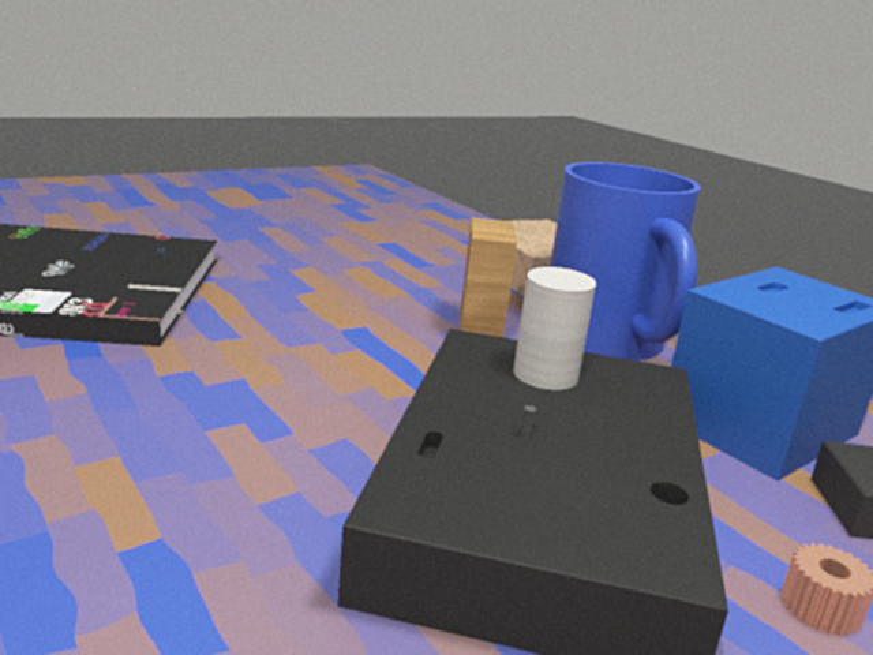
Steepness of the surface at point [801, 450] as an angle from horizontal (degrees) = 90
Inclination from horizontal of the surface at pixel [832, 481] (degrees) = 90
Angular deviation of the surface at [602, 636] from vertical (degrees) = 0
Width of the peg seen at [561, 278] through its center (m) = 0.03
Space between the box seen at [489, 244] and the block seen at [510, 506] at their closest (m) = 0.05
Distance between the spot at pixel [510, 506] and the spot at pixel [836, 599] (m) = 0.10
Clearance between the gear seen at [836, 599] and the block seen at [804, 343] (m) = 0.06
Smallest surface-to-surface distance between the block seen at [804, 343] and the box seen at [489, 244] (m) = 0.09
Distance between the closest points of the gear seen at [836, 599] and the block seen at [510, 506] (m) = 0.03
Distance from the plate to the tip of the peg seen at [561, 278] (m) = 0.04
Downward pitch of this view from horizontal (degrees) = 23
